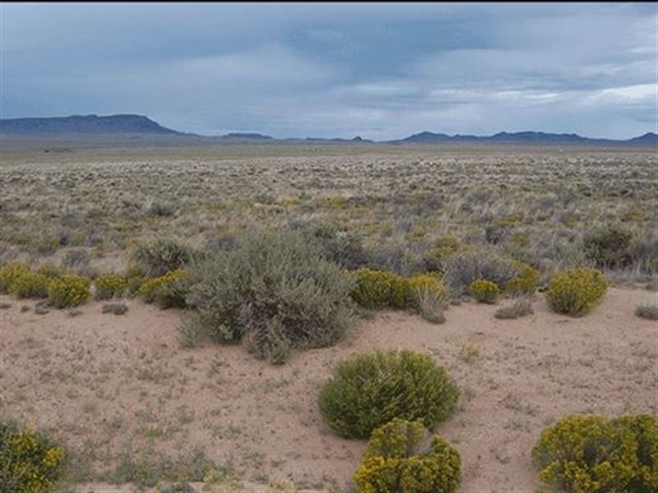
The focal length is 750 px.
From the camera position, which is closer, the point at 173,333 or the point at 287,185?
the point at 173,333

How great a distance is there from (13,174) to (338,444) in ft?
159

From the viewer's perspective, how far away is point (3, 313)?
34.5 feet

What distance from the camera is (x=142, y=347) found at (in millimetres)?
9266

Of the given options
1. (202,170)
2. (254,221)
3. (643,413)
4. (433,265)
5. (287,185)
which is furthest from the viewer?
(202,170)

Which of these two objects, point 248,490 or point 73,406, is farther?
point 73,406

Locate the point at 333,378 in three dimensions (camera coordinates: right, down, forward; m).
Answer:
(0.05, 1.37, 7.77)

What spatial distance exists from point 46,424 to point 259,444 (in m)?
2.27

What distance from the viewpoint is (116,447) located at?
721 centimetres

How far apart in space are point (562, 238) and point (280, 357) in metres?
10.8

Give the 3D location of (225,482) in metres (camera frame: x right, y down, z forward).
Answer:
(-0.88, 2.02, 6.40)

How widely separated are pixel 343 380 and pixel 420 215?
644 inches

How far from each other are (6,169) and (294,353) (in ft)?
185

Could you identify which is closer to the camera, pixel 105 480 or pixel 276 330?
pixel 105 480

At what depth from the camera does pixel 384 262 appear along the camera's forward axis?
12.9 meters

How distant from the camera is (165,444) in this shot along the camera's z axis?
7219 millimetres

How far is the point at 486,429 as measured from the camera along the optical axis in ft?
23.9

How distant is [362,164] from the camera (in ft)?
223

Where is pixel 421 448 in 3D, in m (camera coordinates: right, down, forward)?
(0.80, 1.75, 6.47)

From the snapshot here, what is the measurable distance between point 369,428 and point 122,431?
2.48 metres

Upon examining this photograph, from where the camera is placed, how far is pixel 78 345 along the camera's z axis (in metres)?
9.32

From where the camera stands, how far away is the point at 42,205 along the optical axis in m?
27.7

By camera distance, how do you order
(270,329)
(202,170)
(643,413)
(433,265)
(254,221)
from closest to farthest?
1. (643,413)
2. (270,329)
3. (433,265)
4. (254,221)
5. (202,170)
